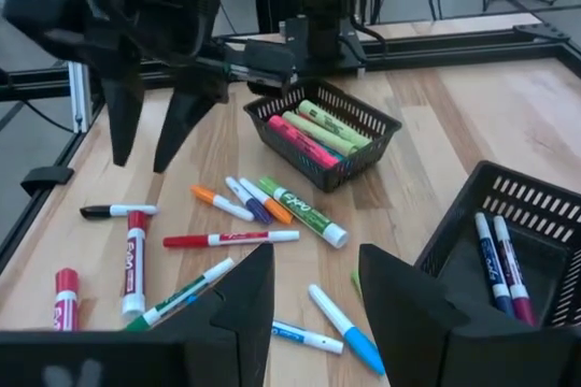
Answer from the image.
Should someone push the orange-capped marker @ <203, 194> rightward, as the camera sees it, to bring it within the gripper's reach? Answer: Yes.
Pushing the orange-capped marker @ <203, 194> rightward: does that bring it nearer the image centre? Answer: Yes.
To keep clear of the purple-capped marker @ <254, 205>, should the operator jog the gripper to the left or right, as seen in the camera image? Answer: Right.
Ranking the objects by how close they appear to the image's bottom edge, closest first, does the cap @ <68, 275> rank above the orange-capped marker @ <203, 194>? Answer: Yes.
If I tell someone standing where the camera is to look left of the cap @ <68, 275> to find the orange marker @ <275, 209>, is that correct advice? Answer: No.
To approach the cap @ <68, 275> from its side facing toward the gripper, should you come in from the right or left, in the camera's view? Answer: Right.
